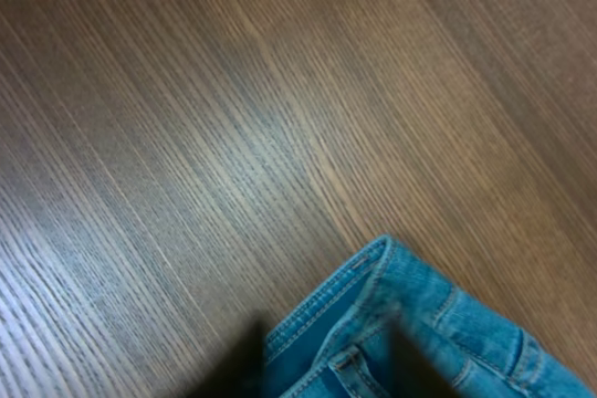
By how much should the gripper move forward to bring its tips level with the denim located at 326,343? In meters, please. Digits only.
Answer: 0.046
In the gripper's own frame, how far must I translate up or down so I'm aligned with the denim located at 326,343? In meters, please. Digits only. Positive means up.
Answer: -0.058
